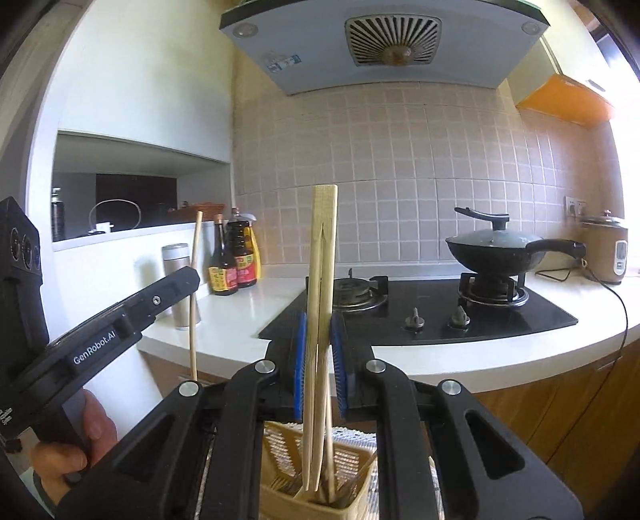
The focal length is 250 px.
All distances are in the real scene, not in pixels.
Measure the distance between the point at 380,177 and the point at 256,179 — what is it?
1.634 feet

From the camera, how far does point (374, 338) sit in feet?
1.448

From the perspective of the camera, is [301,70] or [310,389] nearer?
[310,389]

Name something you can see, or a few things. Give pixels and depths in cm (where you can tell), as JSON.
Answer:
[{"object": "holder", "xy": [320, 480]}, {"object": "white counter", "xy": [480, 352], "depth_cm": 33.3}, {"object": "black gas hob", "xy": [440, 308], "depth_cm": 53.6}, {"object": "rice cooker", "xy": [604, 248]}, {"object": "lidded black wok", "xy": [496, 248], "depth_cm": 43.8}]

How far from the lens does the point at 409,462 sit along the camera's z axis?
42 mm

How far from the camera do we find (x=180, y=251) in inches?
19.57

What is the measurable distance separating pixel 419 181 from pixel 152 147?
90.6 cm

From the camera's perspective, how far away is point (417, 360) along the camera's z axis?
0.353 metres

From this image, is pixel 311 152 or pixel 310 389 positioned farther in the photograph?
pixel 311 152

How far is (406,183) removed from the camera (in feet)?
2.707

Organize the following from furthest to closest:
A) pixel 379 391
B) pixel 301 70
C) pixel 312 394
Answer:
pixel 301 70, pixel 312 394, pixel 379 391

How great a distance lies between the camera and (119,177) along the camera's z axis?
0.694 m

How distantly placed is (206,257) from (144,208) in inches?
16.05

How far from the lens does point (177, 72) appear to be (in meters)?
0.556

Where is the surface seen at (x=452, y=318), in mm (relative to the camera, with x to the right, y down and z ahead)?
(275, 120, 446)

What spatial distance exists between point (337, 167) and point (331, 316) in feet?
2.768

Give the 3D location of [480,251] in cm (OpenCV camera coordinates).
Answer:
(36.8, -2.2, 47.8)

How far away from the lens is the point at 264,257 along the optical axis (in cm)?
101.3
